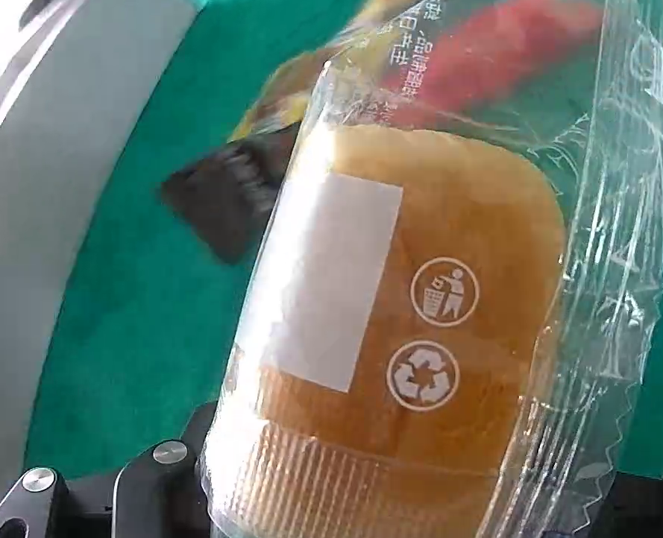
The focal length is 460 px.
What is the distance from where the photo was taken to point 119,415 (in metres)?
0.22

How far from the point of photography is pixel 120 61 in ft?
1.04

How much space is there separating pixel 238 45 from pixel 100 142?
127 millimetres

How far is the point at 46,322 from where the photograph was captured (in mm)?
279

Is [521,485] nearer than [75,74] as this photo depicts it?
Yes

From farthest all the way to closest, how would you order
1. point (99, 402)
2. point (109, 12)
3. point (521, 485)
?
point (109, 12)
point (99, 402)
point (521, 485)

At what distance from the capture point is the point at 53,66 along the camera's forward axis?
0.27 metres

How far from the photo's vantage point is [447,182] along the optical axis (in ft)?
0.21

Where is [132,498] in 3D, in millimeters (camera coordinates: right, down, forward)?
(-34, 39, 66)

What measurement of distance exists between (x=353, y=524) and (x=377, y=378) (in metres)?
0.02

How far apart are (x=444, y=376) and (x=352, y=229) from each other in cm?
2.4

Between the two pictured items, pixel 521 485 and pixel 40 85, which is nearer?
pixel 521 485

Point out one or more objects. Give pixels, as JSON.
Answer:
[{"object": "clear-wrapped cake", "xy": [408, 334]}]

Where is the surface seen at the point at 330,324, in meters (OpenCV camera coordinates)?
(0.000, 0.008, 0.064)

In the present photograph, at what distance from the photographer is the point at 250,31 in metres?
0.31

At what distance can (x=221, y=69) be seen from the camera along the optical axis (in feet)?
1.00

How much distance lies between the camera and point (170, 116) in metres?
0.31

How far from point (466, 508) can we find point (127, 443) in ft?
0.67
